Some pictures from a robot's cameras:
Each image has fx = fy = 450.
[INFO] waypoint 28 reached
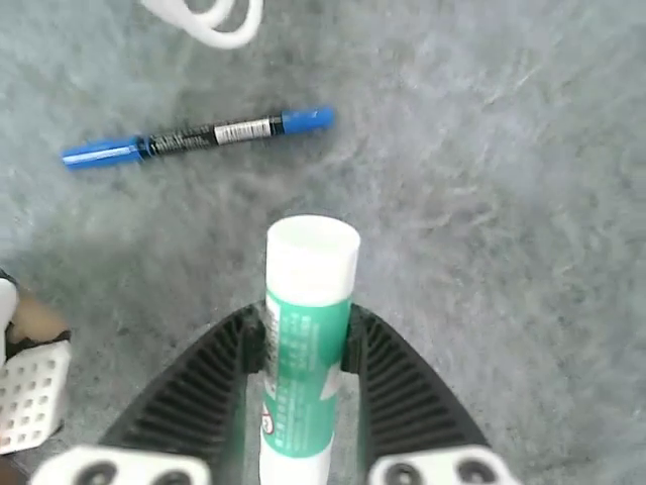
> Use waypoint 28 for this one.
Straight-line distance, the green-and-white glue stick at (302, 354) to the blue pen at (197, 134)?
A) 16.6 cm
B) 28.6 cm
A
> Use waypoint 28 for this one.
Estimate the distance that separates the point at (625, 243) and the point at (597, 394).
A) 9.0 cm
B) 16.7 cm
A
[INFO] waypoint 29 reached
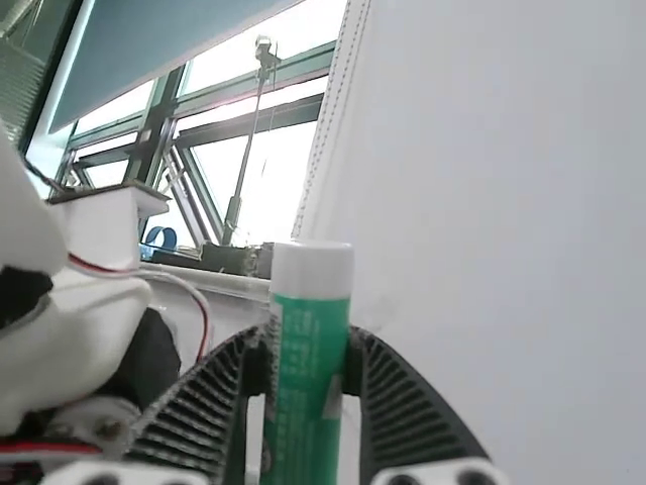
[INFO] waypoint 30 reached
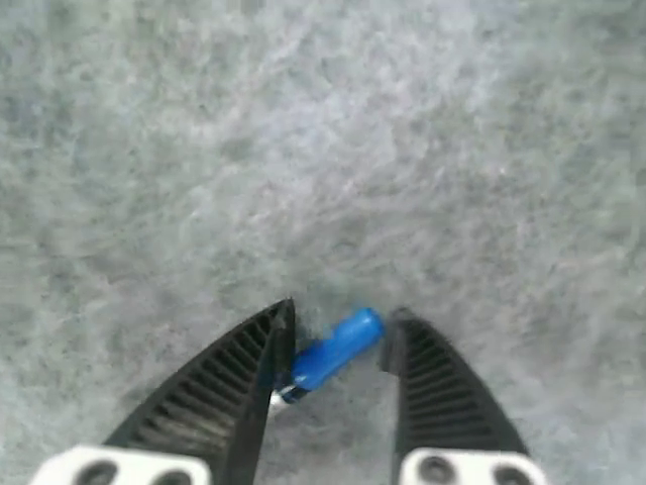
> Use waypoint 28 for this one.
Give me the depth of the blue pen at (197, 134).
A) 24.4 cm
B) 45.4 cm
A
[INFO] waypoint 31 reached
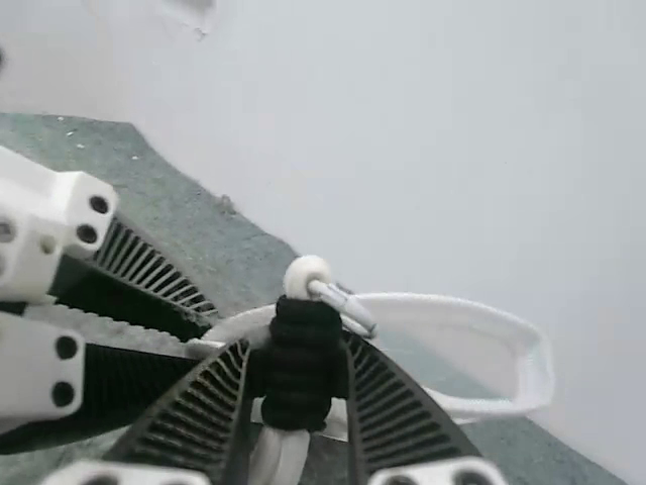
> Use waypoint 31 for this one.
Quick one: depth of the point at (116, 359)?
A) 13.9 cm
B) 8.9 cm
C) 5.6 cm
A
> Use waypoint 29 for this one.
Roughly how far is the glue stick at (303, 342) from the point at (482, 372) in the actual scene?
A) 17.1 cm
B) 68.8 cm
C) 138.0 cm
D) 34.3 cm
D
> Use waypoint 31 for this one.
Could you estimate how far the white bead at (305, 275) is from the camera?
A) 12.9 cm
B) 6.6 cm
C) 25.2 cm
A
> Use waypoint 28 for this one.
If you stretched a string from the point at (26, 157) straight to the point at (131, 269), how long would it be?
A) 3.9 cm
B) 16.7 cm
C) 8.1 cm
C
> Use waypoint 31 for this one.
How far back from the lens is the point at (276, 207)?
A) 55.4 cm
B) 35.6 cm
A
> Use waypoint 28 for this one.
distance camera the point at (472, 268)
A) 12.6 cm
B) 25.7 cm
B
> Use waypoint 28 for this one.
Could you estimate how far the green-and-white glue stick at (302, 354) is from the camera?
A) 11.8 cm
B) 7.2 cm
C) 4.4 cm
A
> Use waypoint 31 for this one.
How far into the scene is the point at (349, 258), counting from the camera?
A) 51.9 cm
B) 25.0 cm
A
